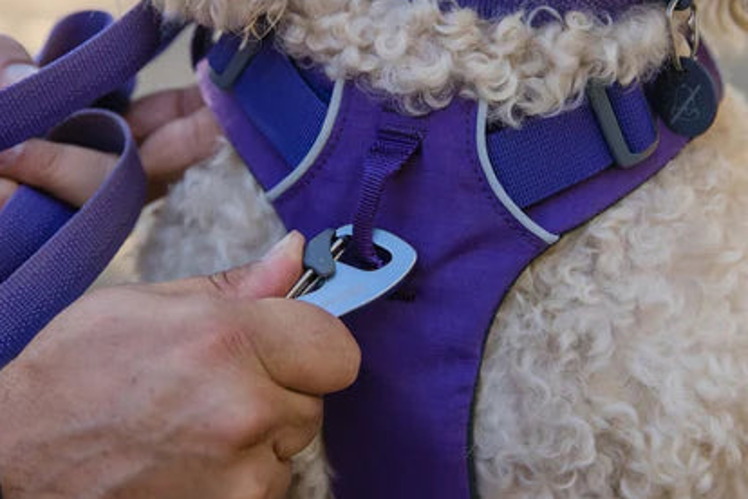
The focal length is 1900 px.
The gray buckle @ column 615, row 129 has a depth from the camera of 60.4 cm.
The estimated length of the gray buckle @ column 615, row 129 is 3.0 cm.
